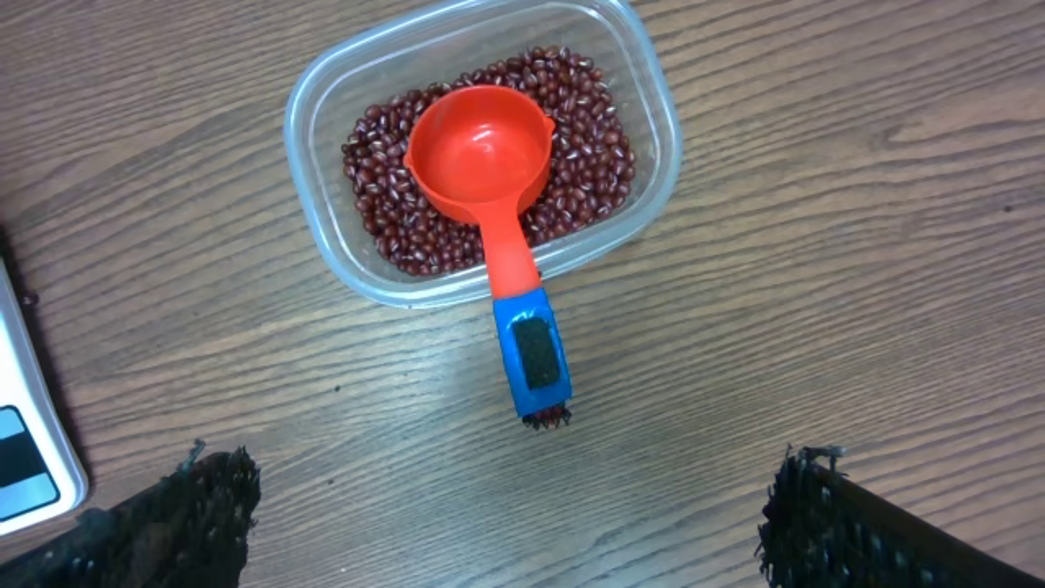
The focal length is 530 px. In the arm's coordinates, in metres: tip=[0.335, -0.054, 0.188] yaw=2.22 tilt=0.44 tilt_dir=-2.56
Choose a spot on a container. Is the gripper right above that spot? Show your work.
Container: pixel (459, 35)
Where the gripper would land: (510, 389)
Offset right in the picture ≈ -0.022 m
Offset up in the picture ≈ 0.148 m
Picture right, in the arm's axes = (cos(yaw), sin(yaw)) = (cos(2.22), sin(2.22)) = (-0.605, 0.797)
Picture up, in the arm's axes = (-sin(yaw), cos(yaw)) = (-0.797, -0.605)
Move = offset right · picture right + offset up · picture up = -0.022 · (-0.605, 0.797) + 0.148 · (-0.797, -0.605) = (-0.105, -0.107) m
Target = tip + move = (0.335, -0.054) + (-0.105, -0.107) = (0.230, -0.161) m
Length of the move = √((-0.105)² + (-0.107)²) = 0.150 m
Lined up (within 0.02 m)? 0.150 ≥ 0.02, so no
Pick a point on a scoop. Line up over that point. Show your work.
Scoop: pixel (477, 160)
Where the gripper would land: (510, 389)
Offset right in the picture ≈ -0.015 m
Offset up in the picture ≈ 0.101 m
Picture right, in the arm's axes = (cos(yaw), sin(yaw)) = (cos(2.22), sin(2.22)) = (-0.605, 0.797)
Picture up, in the arm's axes = (-sin(yaw), cos(yaw)) = (-0.797, -0.605)
Move = offset right · picture right + offset up · picture up = -0.015 · (-0.605, 0.797) + 0.101 · (-0.797, -0.605) = (-0.071, -0.073) m
Target = tip + move = (0.335, -0.054) + (-0.071, -0.073) = (0.264, -0.127) m
Length of the move = √((-0.071)² + (-0.073)²) = 0.102 m
Lined up before moving (within 0.02 m)? 0.102 ≥ 0.02, so no
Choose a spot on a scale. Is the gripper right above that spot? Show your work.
Scale: pixel (41, 471)
Where the gripper would land: (510, 389)
Offset right in the picture ≈ -0.239 m
Offset up in the picture ≈ -0.055 m
Picture right, in the arm's axes = (cos(yaw), sin(yaw)) = (cos(2.22), sin(2.22)) = (-0.605, 0.797)
Picture up, in the arm's axes = (-sin(yaw), cos(yaw)) = (-0.797, -0.605)
Move = offset right · picture right + offset up · picture up = -0.239 · (-0.605, 0.797) + (-0.055) · (-0.797, -0.605) = (0.188, -0.157) m
Target = tip + move = (0.335, -0.054) + (0.188, -0.157) = (0.523, -0.211) m
Length of the move = √(0.188² + (-0.157)²) = 0.245 m
Lined up (within 0.02 m)? 0.245 ≥ 0.02, so no
